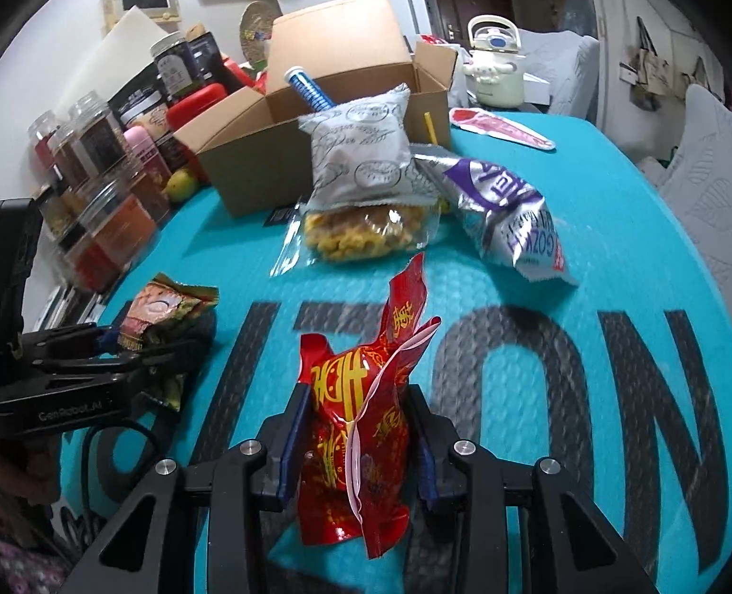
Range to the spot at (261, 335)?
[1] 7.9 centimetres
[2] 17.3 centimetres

2

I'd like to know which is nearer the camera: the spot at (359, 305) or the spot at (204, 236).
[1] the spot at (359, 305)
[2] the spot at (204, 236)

1

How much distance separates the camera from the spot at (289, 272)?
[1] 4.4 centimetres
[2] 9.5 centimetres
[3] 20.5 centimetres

3

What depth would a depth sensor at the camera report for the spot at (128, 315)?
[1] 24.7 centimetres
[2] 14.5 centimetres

2

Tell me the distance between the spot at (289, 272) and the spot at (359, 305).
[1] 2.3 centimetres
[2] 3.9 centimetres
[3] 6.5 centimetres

3

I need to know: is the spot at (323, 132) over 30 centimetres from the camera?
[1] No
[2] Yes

1

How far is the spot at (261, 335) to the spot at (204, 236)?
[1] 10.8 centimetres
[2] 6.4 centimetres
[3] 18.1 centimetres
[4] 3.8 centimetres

3

